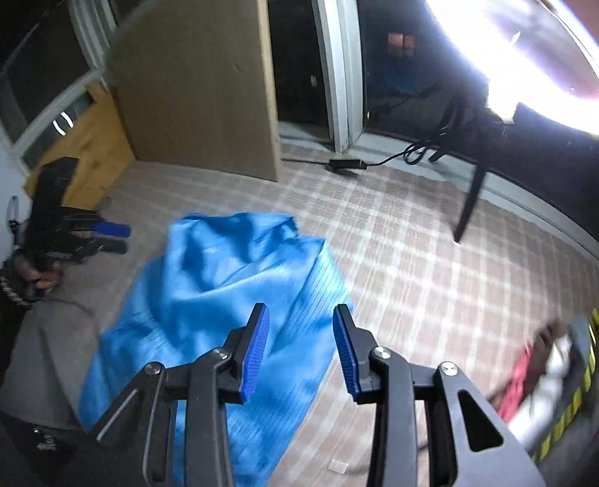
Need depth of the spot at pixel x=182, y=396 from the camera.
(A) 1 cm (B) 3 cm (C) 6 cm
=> (C) 6 cm
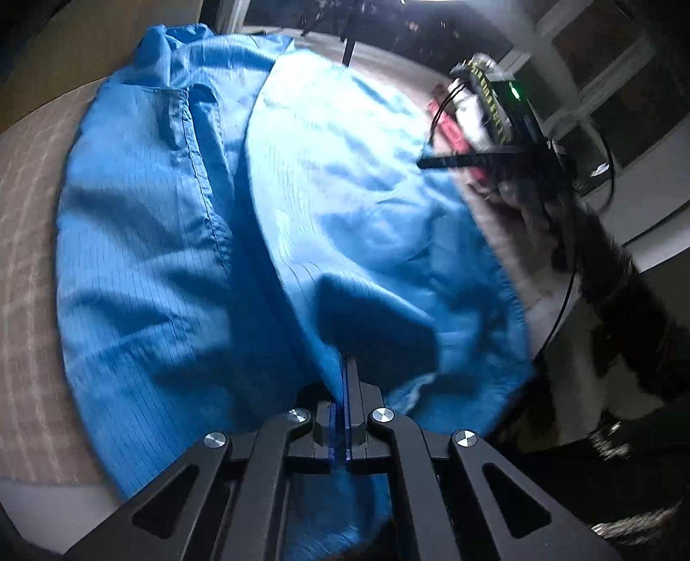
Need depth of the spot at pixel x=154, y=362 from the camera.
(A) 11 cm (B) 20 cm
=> (A) 11 cm
